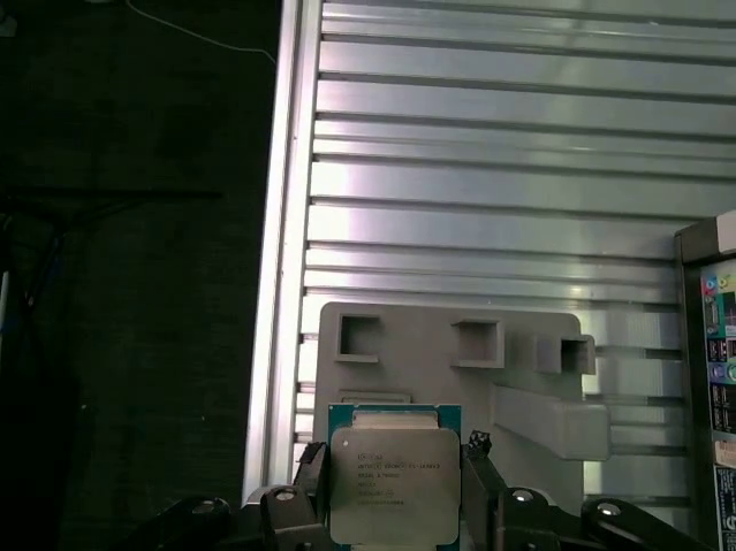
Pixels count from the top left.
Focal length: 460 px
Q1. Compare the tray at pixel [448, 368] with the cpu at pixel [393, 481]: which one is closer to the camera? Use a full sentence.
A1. Looking at the tray at pixel [448, 368] and the cpu at pixel [393, 481], the camera sits closer to the cpu.

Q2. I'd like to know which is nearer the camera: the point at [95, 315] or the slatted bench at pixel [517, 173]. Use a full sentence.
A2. Looking at the point at [95, 315] and the slatted bench at pixel [517, 173], what sits nearer the lens is the slatted bench at pixel [517, 173].

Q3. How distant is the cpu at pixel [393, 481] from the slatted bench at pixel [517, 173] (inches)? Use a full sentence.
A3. Measured point to point, the slatted bench at pixel [517, 173] and the cpu at pixel [393, 481] are 13.0 inches apart.

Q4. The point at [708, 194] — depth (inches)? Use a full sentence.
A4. The camera is separated from the point at [708, 194] by 16.1 inches.

